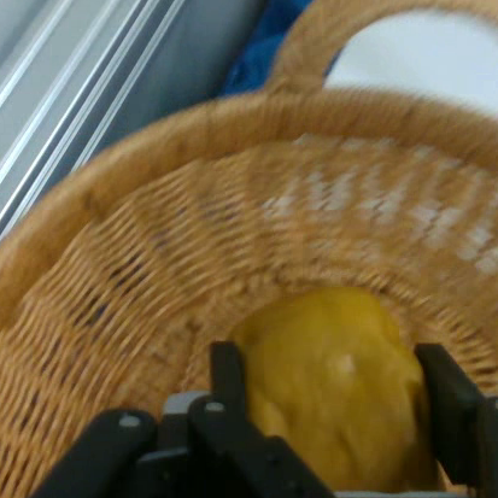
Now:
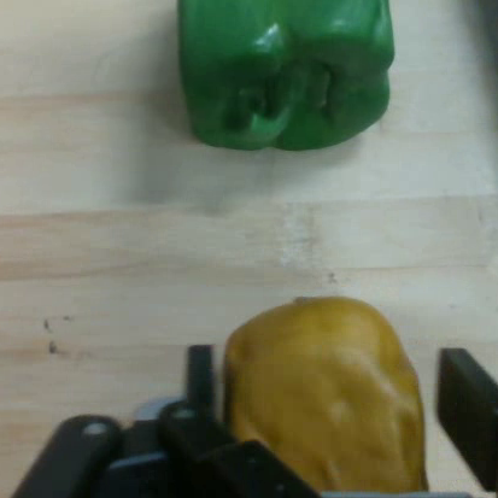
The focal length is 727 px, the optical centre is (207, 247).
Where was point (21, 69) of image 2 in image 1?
out of view
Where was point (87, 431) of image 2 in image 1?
on the gripper
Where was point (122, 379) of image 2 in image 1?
out of view
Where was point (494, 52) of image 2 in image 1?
out of view
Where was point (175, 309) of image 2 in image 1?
out of view
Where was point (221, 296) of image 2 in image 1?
out of view
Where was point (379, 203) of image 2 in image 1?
out of view
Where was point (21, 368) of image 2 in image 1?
out of view
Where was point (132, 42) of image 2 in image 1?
out of view
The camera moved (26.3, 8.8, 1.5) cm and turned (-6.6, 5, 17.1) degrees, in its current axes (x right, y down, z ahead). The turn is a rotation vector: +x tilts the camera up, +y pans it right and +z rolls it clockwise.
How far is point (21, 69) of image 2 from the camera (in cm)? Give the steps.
In image 1: out of view, so can't triangulate
Depth ~ 27.2 cm
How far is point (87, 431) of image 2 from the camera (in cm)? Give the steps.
In image 1: it moves with the camera, so can't triangulate
Depth ~ 12.5 cm
